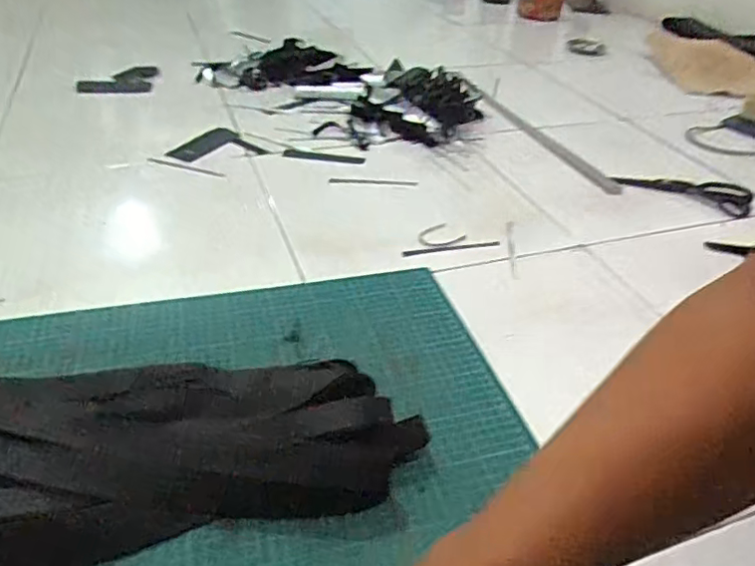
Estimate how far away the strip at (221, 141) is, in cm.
99.3
